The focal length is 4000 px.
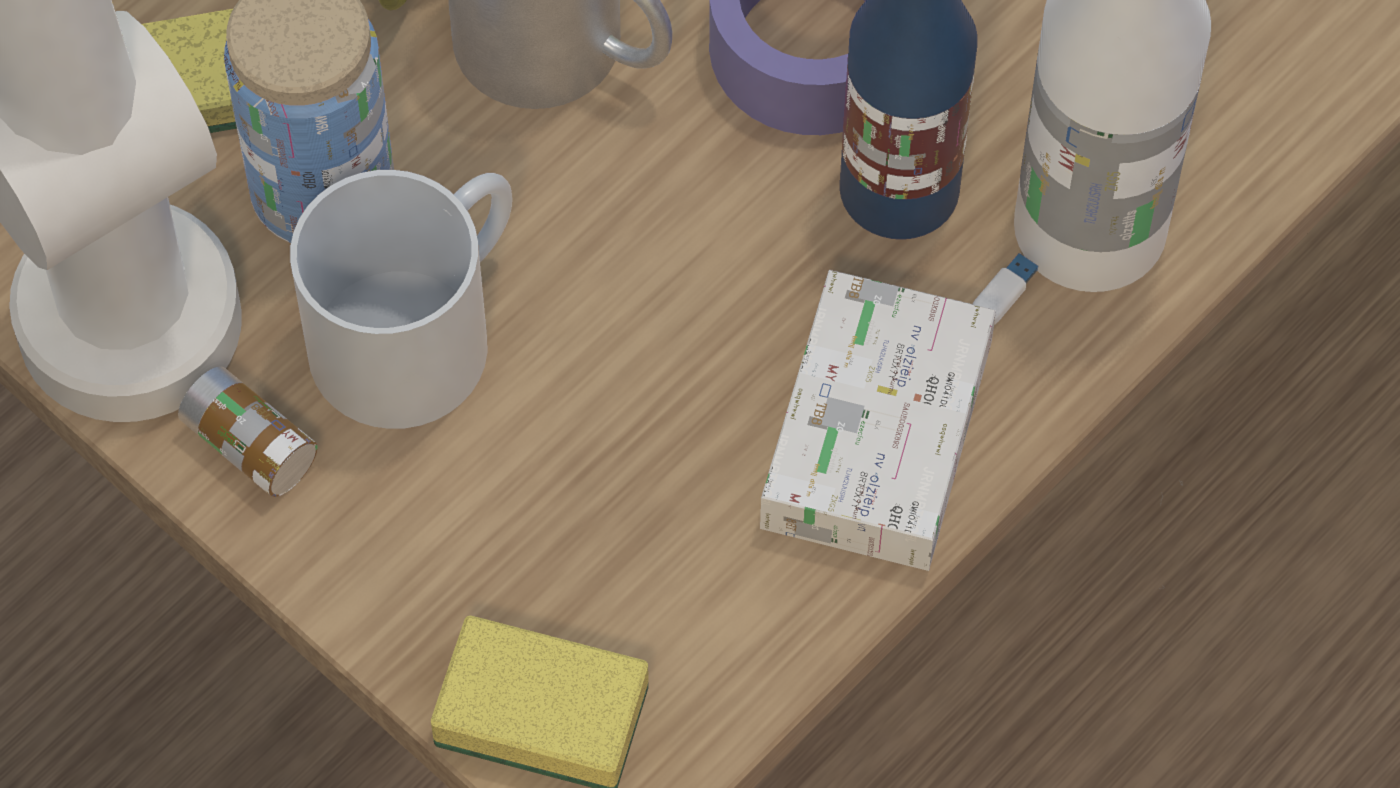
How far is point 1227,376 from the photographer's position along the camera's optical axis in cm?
301.0

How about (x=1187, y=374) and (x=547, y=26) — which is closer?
(x=547, y=26)

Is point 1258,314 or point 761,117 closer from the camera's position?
point 761,117

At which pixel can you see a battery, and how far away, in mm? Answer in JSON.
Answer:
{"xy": [247, 431], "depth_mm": 1892}

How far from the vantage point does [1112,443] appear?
9.791ft

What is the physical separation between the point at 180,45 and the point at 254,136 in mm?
129

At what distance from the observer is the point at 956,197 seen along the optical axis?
6.483 ft

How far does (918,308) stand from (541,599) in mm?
228

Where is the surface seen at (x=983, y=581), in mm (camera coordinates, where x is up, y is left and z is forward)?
(-137, -208, 2932)

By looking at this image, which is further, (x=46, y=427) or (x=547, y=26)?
(x=46, y=427)

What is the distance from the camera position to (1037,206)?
1.923 meters

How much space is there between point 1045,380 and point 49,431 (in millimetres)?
1232

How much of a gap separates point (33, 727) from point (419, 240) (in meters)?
1.053

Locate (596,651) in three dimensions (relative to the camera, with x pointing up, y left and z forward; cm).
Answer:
(-11.9, 4.8, 184.5)

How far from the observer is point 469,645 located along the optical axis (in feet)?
6.058

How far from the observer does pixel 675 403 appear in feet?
6.350

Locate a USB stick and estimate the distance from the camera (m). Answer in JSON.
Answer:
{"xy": [1007, 286], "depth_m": 1.954}

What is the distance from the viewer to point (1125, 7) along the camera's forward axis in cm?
177.0

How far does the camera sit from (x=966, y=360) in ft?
6.255
